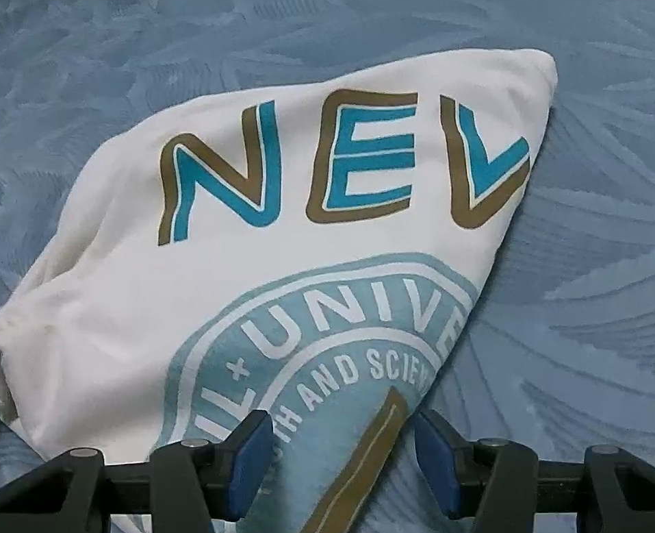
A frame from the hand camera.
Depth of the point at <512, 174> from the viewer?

0.237 meters

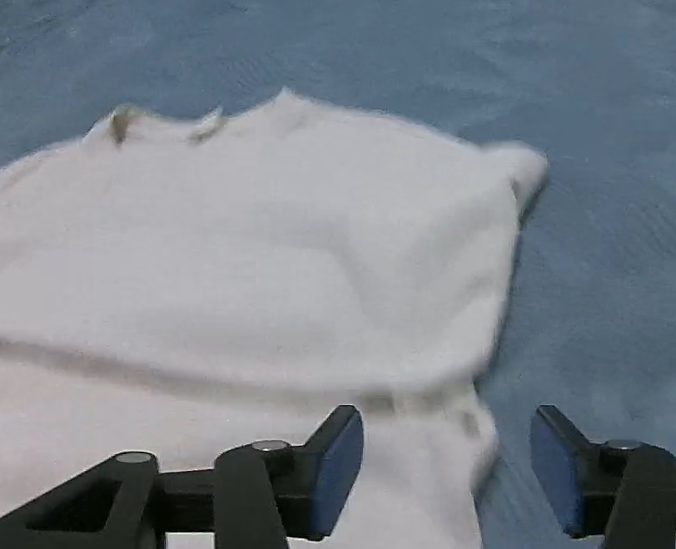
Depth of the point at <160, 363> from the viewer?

0.313 meters

